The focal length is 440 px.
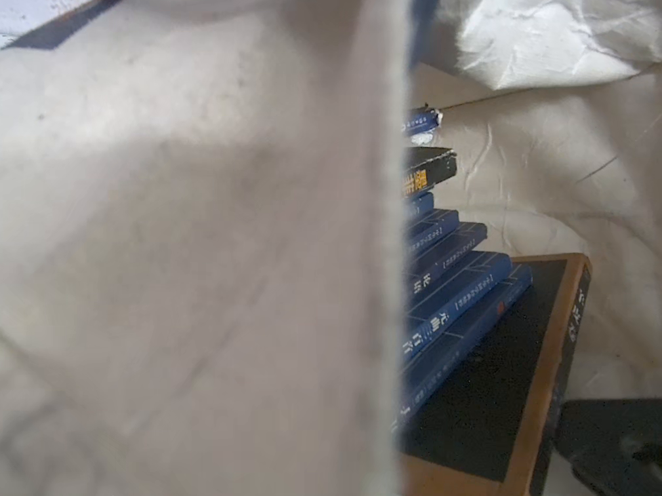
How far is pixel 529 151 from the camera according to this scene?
0.866 ft

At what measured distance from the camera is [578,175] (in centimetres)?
25.3

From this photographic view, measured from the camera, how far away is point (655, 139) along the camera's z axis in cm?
22.9

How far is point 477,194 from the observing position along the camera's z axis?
27.7 centimetres

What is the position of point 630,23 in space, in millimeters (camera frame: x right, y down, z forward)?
(94, -69, 181)

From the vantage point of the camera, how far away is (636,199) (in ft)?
0.791

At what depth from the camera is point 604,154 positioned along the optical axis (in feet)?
0.800

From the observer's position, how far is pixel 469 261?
0.204 metres

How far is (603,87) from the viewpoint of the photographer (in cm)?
22.7

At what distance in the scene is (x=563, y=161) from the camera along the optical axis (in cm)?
25.5
